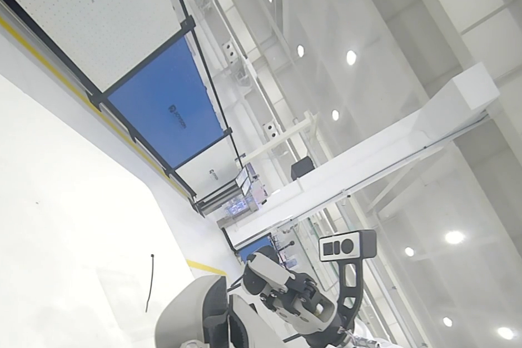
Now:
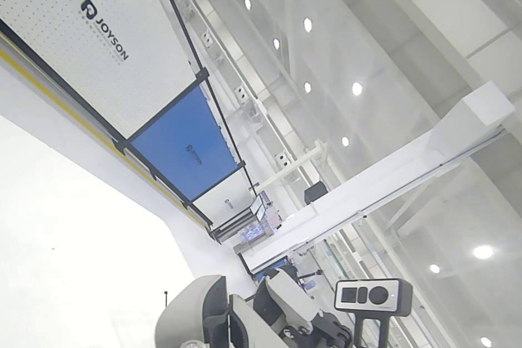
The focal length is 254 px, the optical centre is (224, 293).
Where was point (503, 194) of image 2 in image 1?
[479, 181]
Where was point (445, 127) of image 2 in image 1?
[433, 108]
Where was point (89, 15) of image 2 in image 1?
out of view
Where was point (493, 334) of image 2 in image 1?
[454, 315]
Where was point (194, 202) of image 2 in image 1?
[177, 170]
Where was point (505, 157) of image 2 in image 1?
[486, 143]
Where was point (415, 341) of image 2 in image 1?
[385, 320]
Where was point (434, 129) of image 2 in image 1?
[422, 109]
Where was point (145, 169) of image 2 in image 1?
[124, 130]
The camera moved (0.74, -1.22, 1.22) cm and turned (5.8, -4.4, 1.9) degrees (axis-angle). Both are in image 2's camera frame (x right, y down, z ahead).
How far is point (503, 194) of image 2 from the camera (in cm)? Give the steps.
In image 1: (479, 181)
Lens distortion: too large to triangulate
Depth by eye: about 245.5 cm
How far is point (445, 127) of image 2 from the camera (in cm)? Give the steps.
In image 1: (433, 108)
Lens distortion: too large to triangulate
Depth by eye: about 222.8 cm
